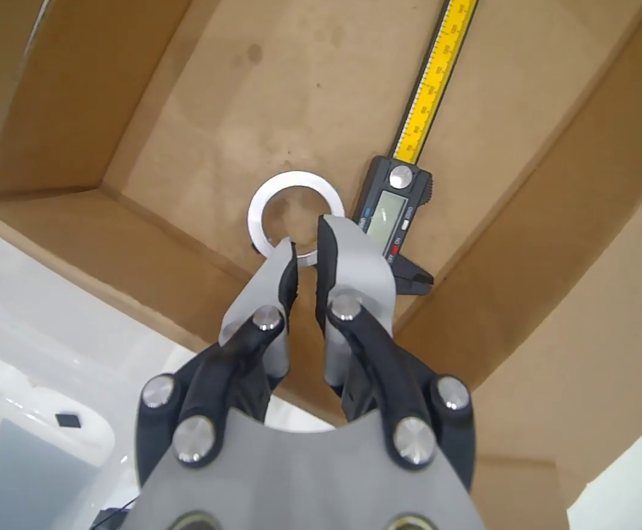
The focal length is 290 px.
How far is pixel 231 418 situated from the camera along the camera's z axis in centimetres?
6.4

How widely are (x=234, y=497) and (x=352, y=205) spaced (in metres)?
0.138

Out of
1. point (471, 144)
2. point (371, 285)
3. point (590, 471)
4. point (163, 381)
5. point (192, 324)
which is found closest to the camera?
point (163, 381)

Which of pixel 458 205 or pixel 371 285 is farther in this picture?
pixel 458 205

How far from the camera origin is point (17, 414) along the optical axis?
0.204m

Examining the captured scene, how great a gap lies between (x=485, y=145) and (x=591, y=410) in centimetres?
17.5

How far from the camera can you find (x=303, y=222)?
0.165 metres

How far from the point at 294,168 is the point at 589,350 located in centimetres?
16.7

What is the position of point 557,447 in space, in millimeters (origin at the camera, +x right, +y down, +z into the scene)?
(151, 117, 185)

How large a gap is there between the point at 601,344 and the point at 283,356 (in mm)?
148

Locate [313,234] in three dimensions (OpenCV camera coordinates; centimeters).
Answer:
(-0.4, -1.8, 16.8)

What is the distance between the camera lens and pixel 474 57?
0.140 meters

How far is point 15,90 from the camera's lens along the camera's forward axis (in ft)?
0.265

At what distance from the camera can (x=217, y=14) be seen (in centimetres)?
12.7

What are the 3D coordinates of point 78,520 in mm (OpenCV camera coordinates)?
(-223, 238, 247)

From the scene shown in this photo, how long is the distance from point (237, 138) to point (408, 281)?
0.124m

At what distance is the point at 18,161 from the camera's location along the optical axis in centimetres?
9.8

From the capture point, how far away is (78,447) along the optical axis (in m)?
0.216

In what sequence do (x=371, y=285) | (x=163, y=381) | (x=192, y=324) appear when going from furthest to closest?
(x=192, y=324), (x=371, y=285), (x=163, y=381)

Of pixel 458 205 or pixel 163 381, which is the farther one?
pixel 458 205

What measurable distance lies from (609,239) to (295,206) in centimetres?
14.0

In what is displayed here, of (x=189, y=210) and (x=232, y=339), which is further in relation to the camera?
(x=189, y=210)

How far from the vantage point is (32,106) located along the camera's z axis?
9.0 centimetres
